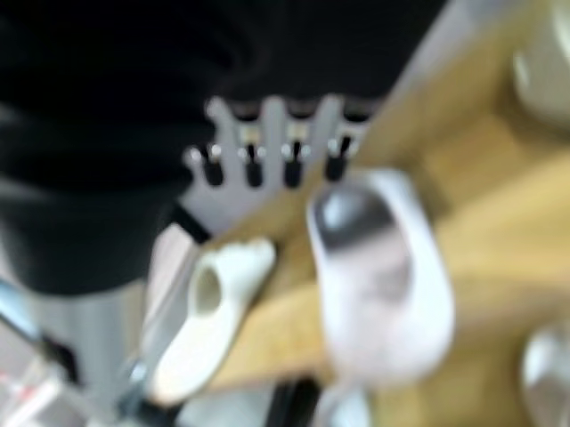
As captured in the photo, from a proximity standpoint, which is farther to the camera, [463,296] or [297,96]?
[463,296]

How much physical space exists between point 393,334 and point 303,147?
5.02 inches

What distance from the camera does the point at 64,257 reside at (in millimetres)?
70

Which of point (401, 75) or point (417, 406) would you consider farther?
point (417, 406)

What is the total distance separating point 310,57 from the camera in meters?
0.070

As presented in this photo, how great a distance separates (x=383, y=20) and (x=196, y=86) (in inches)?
1.76

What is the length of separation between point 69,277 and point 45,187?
0.029 m

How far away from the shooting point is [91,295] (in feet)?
0.267

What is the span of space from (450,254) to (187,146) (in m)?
0.205

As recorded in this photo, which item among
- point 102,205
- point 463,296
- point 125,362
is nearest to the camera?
point 102,205

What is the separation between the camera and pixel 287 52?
0.067 m

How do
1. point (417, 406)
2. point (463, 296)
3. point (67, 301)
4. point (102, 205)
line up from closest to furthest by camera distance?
1. point (102, 205)
2. point (67, 301)
3. point (463, 296)
4. point (417, 406)

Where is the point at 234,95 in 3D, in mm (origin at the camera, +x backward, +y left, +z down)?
(-88, 12, -41)

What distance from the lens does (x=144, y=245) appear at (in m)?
0.076

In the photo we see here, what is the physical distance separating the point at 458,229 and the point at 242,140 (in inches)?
6.91

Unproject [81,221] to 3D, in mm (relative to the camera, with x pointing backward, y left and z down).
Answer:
(-63, 42, -1)

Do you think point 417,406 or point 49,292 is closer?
point 49,292

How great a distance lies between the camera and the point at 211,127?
6.7cm

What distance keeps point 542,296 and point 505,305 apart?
0.019 metres

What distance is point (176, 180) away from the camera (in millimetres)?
67

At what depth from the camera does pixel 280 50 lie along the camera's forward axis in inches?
2.62

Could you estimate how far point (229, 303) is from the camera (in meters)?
0.388

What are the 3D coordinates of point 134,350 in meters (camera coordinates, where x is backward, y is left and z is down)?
(-0.112, 0.055, 0.049)
